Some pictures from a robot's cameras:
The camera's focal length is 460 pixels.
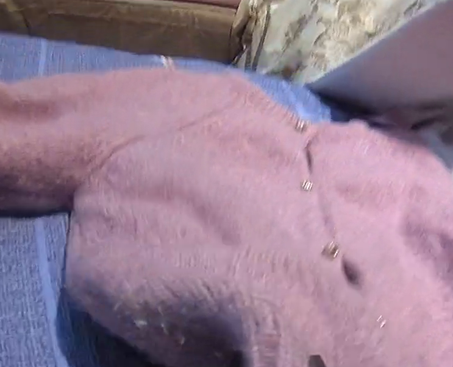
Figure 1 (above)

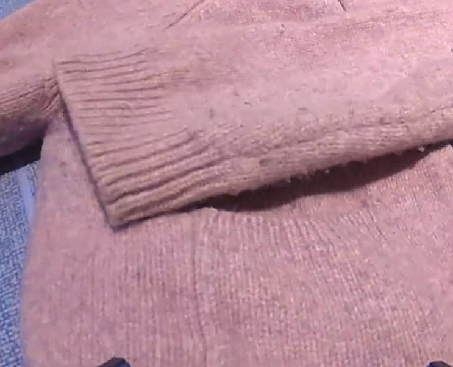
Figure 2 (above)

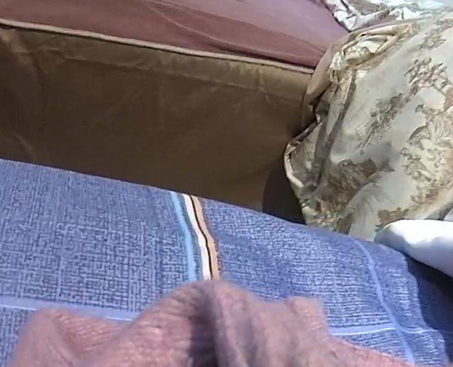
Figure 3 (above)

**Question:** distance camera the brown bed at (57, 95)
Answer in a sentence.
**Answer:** From where the picture was taken, the brown bed at (57, 95) is about 64.6 cm away.

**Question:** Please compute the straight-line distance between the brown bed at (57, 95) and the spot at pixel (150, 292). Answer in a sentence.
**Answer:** The Euclidean distance from the brown bed at (57, 95) to the spot at pixel (150, 292) measures 48.3 cm.

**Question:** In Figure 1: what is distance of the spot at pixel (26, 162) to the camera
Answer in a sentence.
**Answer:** From where the picture was taken, the spot at pixel (26, 162) is about 26.4 cm away.

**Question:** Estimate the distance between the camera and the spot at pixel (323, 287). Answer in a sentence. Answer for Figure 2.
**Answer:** The range from the camera to the spot at pixel (323, 287) is 18.2 cm.

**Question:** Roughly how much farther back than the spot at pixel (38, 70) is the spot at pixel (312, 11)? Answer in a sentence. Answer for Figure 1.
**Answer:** The depth of the spot at pixel (312, 11) exceeds that of the spot at pixel (38, 70) by 54.4 cm.

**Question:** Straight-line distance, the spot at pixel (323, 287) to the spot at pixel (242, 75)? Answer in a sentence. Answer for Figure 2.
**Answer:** The estimated distance from the spot at pixel (242, 75) to the spot at pixel (323, 287) is 13.0 cm.

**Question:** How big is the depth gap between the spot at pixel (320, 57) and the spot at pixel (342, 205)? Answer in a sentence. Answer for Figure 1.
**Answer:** Taking the spot at pixel (342, 205) as the reference, the spot at pixel (320, 57) is farther away by 54.7 cm.

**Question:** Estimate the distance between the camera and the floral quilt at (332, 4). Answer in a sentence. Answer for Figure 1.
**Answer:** Looking through the camera, the floral quilt at (332, 4) is about 93.3 cm away.

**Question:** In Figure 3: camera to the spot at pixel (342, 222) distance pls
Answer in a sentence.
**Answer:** The camera depth at the spot at pixel (342, 222) is 78.5 cm.

